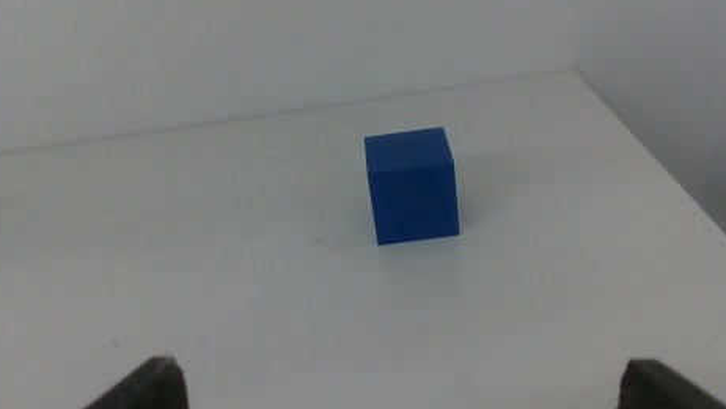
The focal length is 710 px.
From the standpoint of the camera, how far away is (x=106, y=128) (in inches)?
25.29

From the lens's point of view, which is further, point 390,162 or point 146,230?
point 146,230

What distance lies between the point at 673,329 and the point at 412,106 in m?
0.336

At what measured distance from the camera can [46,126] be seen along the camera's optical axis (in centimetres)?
63.9

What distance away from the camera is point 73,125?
2.097ft

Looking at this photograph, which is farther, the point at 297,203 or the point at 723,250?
the point at 297,203

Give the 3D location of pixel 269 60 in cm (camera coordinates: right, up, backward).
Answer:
(-8.1, 12.4, -61.8)

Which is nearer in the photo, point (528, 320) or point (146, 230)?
point (528, 320)

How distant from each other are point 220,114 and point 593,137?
321 millimetres

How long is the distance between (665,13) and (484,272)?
1.153 feet

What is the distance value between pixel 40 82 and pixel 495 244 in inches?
16.88

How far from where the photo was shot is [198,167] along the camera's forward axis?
1.850 ft

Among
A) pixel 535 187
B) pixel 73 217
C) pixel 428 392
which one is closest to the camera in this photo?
pixel 428 392

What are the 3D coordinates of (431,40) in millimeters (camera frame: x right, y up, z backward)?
(59, 142, -617)

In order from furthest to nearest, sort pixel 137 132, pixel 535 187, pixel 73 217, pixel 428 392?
1. pixel 137 132
2. pixel 73 217
3. pixel 535 187
4. pixel 428 392

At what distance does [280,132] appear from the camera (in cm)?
60.8

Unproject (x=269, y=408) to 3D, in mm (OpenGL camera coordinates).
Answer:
(-43, -95, -330)

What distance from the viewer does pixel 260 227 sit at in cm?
47.4

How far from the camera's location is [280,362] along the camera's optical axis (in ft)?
1.173

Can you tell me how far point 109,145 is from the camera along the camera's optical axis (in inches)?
24.44

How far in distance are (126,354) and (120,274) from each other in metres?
0.081

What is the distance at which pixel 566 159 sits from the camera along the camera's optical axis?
50.4 cm

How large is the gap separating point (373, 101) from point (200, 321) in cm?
31.1
